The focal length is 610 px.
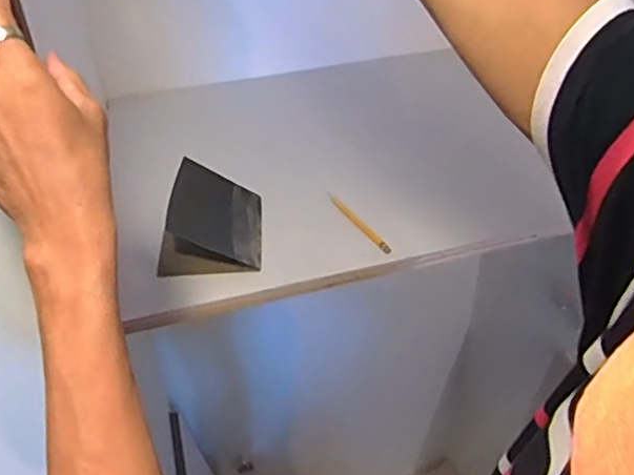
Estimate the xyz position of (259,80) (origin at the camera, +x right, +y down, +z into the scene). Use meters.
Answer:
(-0.104, -0.283, 1.084)

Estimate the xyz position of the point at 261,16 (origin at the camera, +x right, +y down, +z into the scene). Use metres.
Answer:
(-0.095, -0.377, 1.020)

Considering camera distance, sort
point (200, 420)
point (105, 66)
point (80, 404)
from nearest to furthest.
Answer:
point (80, 404)
point (105, 66)
point (200, 420)

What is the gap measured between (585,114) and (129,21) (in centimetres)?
88.8

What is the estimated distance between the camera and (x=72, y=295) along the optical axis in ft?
1.10

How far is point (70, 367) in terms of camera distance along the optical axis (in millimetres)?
329

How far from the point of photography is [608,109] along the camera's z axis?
264mm

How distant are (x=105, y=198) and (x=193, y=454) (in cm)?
145.4

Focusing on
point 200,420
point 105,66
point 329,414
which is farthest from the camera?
point 329,414

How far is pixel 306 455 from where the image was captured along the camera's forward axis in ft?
6.29

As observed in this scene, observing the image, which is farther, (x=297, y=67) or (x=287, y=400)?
(x=287, y=400)

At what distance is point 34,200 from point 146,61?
75.8 cm

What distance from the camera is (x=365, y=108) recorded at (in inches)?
44.33

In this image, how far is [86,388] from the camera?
326 mm

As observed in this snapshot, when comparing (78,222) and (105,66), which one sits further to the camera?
(105,66)

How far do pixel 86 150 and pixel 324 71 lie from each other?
0.79 metres

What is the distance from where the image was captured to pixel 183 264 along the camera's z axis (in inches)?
26.62

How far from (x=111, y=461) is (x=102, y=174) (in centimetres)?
16.0

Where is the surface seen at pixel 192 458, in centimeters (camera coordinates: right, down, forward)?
(-33.3, 59.3, 164.5)

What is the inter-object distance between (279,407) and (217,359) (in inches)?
11.35

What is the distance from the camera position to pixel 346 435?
1.92 metres

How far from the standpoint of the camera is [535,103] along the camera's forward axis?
0.899 ft

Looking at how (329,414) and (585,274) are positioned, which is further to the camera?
(329,414)
